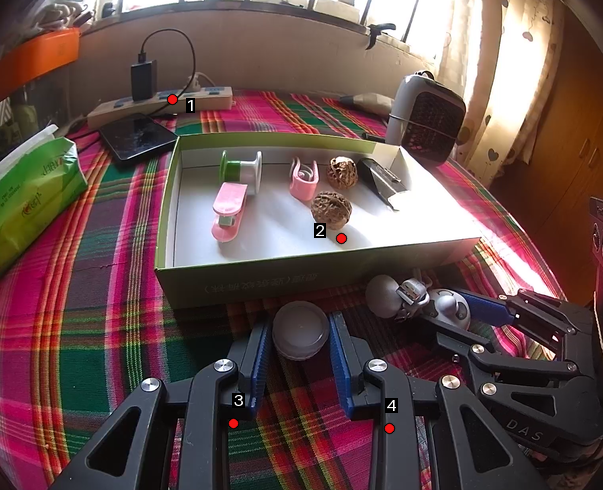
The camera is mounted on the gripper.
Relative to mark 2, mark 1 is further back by 11 centimetres.
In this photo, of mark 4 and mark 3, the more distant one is mark 3.
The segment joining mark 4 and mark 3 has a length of 8 centimetres.
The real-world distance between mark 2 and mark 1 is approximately 34 centimetres.
